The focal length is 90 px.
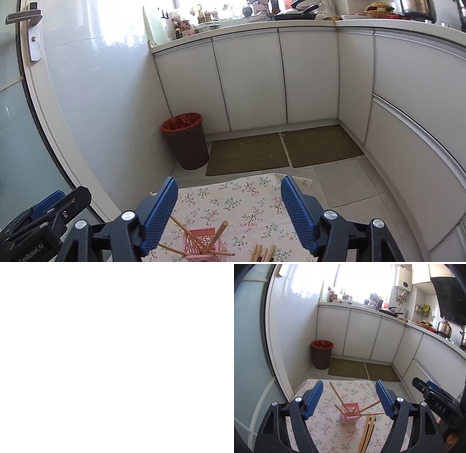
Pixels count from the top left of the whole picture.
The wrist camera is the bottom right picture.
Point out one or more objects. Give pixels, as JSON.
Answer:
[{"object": "cluttered counter", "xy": [364, 306]}, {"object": "window", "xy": [361, 280]}, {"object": "kettle", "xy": [444, 328]}, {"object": "range hood", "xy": [451, 296]}]

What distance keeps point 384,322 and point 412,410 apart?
115.7 centimetres

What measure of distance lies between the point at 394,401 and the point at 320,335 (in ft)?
3.83

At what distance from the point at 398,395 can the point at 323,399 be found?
0.85 meters

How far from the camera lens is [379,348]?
122.0 cm

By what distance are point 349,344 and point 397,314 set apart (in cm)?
84.0

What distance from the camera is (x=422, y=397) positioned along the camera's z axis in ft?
2.01

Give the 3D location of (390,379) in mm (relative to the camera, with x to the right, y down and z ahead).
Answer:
(554, 274, 1108)

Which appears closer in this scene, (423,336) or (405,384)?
(423,336)

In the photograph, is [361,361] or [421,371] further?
[361,361]

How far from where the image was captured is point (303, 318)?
63.3cm

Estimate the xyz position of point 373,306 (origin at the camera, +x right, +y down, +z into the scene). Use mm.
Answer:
(394, -890, 1287)

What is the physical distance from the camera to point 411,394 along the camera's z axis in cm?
81.2

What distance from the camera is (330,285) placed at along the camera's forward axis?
1.07 m

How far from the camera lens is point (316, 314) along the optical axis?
3.051 feet

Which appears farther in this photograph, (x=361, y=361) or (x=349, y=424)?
(x=361, y=361)

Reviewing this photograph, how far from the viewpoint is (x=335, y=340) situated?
114.5 cm

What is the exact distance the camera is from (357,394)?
1.668ft
